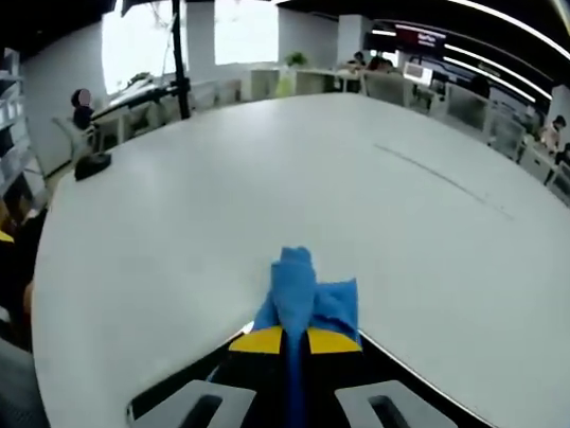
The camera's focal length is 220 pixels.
<question>How far does the surface at (403, 279) sit from the surface at (368, 301) in cm? Round it. Number only.</question>
<answer>4</answer>
<question>Can you see whether the surface at (233, 74) or the surface at (383, 132) is farther from the camera?</question>
<answer>surface at (233, 74)</answer>
<question>What is the depth value of the surface at (368, 301) in cm? Round it. Number only.</question>
<answer>15</answer>
<question>Tell me how far into the scene the surface at (366, 313) sits, measured from the camera. Give it in cm. Round it. Number only.</question>
<answer>14</answer>
<question>In terms of depth, which comes first from the camera: the surface at (415, 389) or the surface at (403, 279)?</question>
<answer>surface at (415, 389)</answer>
